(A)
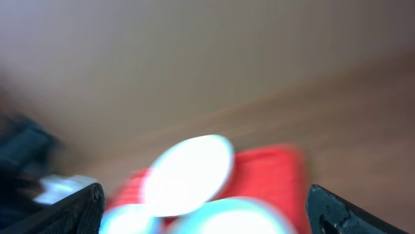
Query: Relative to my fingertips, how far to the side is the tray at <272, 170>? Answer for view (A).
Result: Roughly 10.8 centimeters right.
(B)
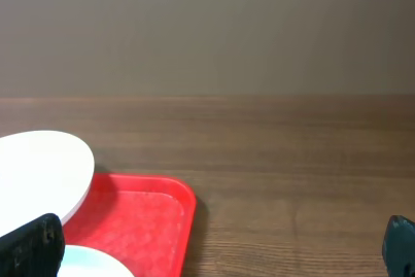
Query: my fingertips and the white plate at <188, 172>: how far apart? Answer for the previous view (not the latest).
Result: Looks like 36.7 centimeters.
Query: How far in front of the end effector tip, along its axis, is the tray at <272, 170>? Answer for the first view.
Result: Estimated 20.5 centimeters.
